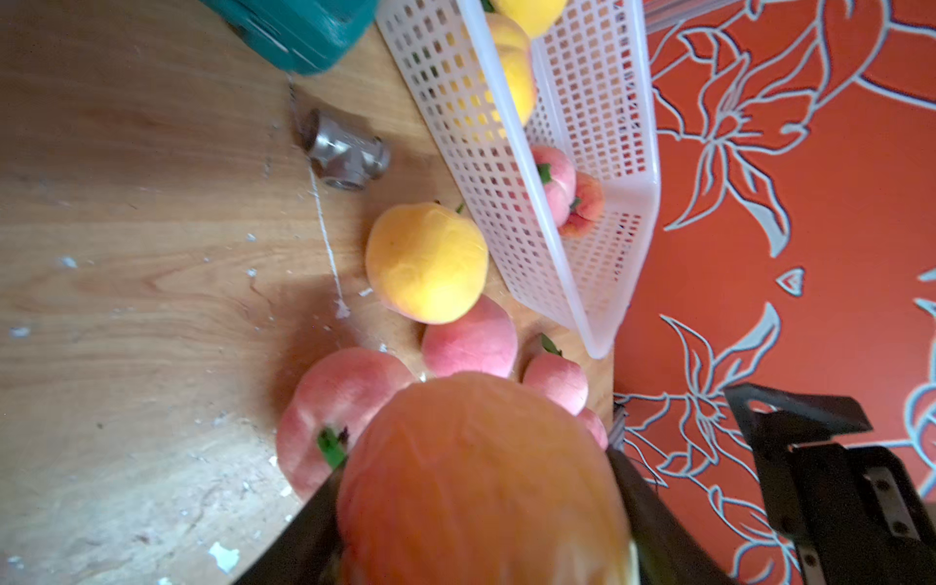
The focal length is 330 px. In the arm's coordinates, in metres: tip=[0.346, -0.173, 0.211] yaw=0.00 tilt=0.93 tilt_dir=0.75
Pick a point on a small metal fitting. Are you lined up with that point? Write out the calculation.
Small metal fitting: pixel (352, 157)
Spot straight below the gripper: (473, 468)
Offset right in the picture: about 0.024 m (as if seen from straight overhead; perspective puts the point's pixel left of the landing spot)
Offset up in the picture: about 0.147 m
Picture right, in the arm's axes = (cos(yaw), sin(yaw)) = (cos(0.00), sin(0.00)) = (1.000, 0.000)
Picture up, in the arm's axes = (-sin(yaw), cos(yaw)) = (0.000, 1.000)
Move = offset right * picture right + offset up * picture up = 0.024 * (1.000, 0.000) + 0.147 * (0.000, 1.000) = (0.024, 0.147) m
Target = tip + move = (0.346, -0.173) + (0.024, 0.147) = (0.370, -0.026) m
Distance to move = sqrt(0.024^2 + 0.147^2) = 0.149 m
Lined up (within 0.02 m)? 0.149 >= 0.02, so no
